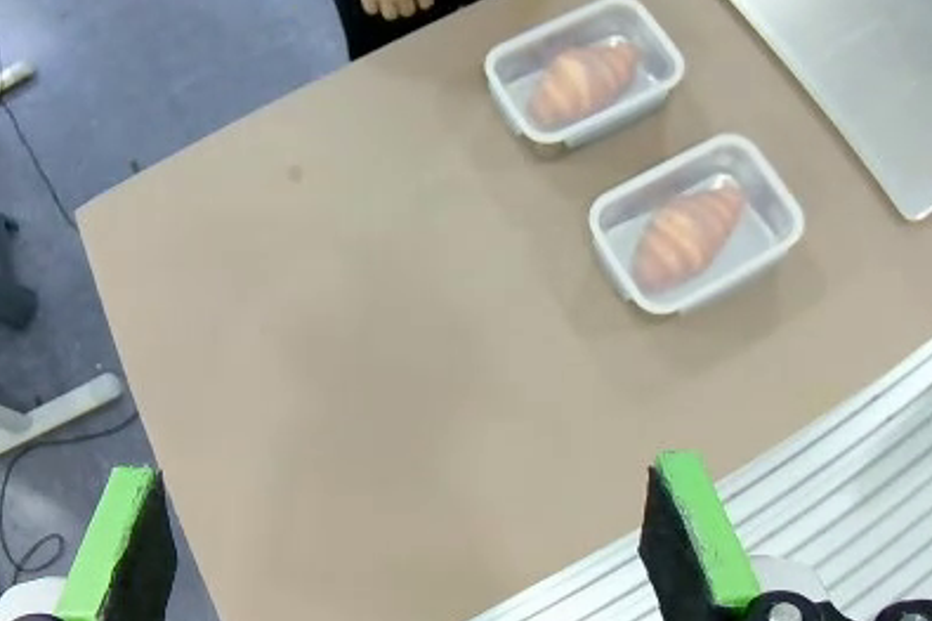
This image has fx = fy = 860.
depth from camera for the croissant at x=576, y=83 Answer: 34.7 inches
